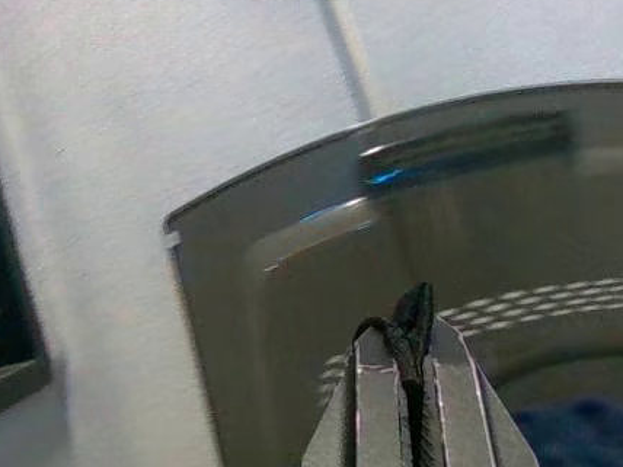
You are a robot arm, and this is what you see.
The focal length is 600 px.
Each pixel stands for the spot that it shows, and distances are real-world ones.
[INFO] d(the point at (x=195, y=269), the point at (x=92, y=325)): 20.6 cm
[INFO] measured distance the point at (x=322, y=445) to the point at (x=29, y=416): 50.1 cm
[INFO] estimated depth of the point at (x=527, y=109): 41.7 cm
[INFO] range to the point at (x=134, y=211): 59.0 cm
[INFO] the point at (x=322, y=445) depth value: 7.6 cm
[INFO] the point at (x=92, y=325) distance to camera: 57.4 cm
[INFO] the point at (x=195, y=269) depth: 42.5 cm
[INFO] the point at (x=29, y=416) depth: 49.8 cm
